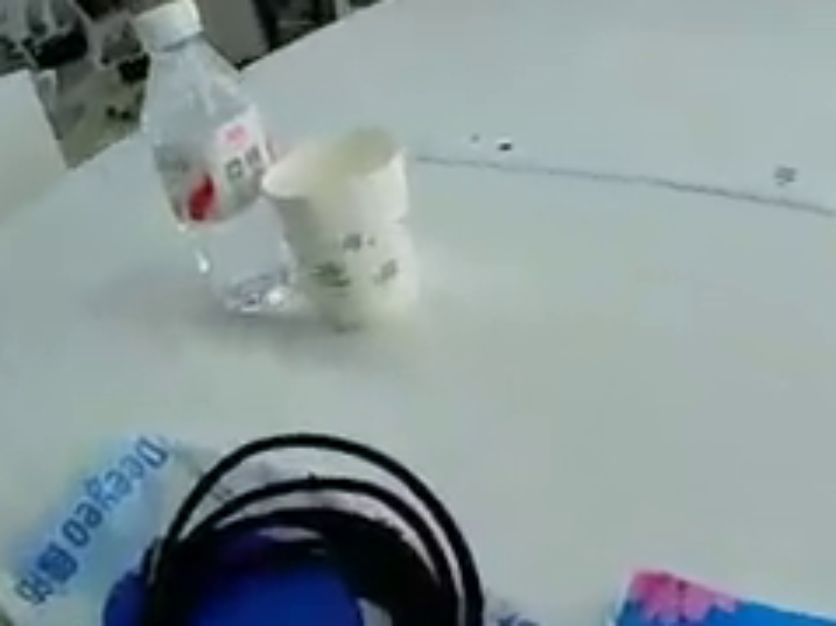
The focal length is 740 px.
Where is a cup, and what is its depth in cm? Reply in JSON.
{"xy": [334, 194], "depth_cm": 32.9}
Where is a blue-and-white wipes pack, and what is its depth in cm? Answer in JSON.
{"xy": [68, 589], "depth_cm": 28.4}
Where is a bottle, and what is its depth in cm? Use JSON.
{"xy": [201, 117], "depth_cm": 34.3}
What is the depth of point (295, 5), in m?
3.348
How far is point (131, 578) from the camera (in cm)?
28.0
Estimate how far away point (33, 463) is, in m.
0.360
